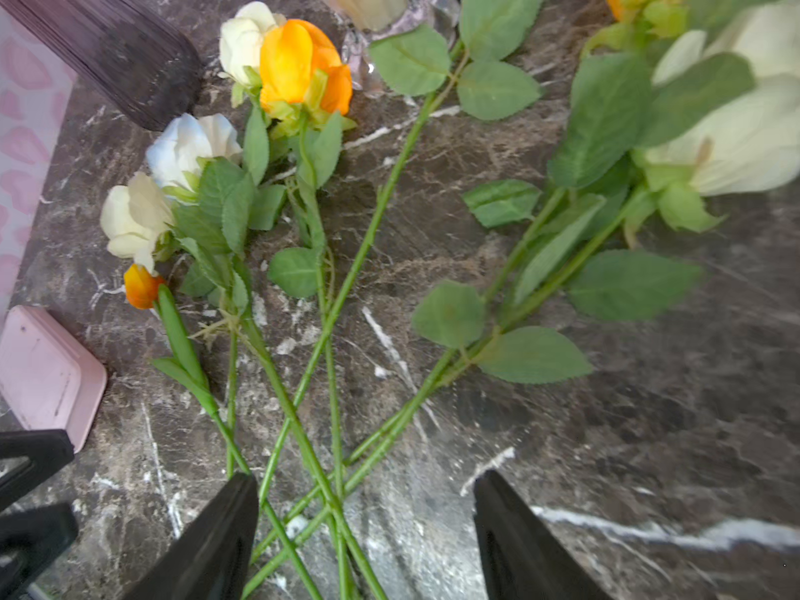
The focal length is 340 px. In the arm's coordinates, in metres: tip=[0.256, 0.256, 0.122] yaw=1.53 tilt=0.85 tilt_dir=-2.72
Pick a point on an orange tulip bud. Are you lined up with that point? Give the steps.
Orange tulip bud: at (140, 286)
Where the gripper would land if it went straight down: (450, 448)
Offset right in the picture ≈ -0.263 m
Offset up in the picture ≈ 0.116 m
Picture right, in the arm's axes = (cos(yaw), sin(yaw)) = (cos(1.53), sin(1.53)) = (0.041, 0.999)
Picture up, in the arm's axes = (-sin(yaw), cos(yaw)) = (-0.999, 0.041)
Move = offset right × picture right + offset up × picture up = -0.263 × (0.041, 0.999) + 0.116 × (-0.999, 0.041) = (-0.127, -0.258) m
Target = tip + move = (0.256, 0.256) + (-0.127, -0.258) = (0.129, -0.002) m
Length of the move = √((-0.127)² + (-0.258)²) = 0.288 m
Lined up (within 0.02 m)? 0.288 ≥ 0.02, so no
